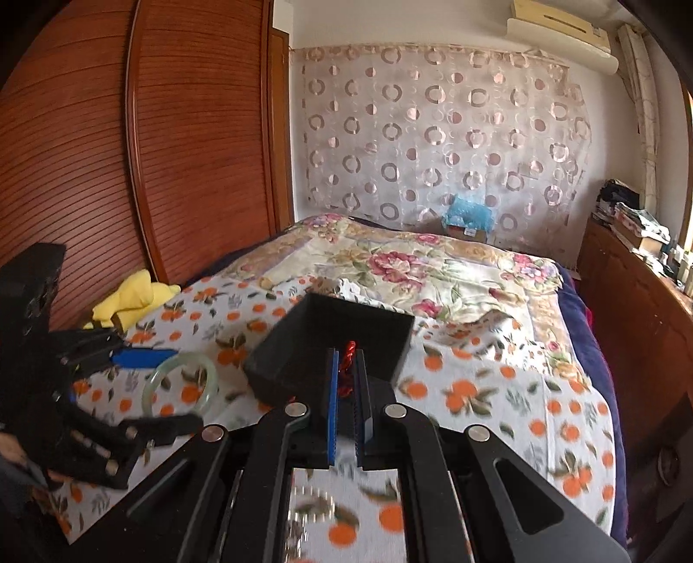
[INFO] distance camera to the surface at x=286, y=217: 228cm.
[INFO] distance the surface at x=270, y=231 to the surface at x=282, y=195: 94cm.
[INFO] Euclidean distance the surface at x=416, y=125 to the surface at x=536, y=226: 113cm.
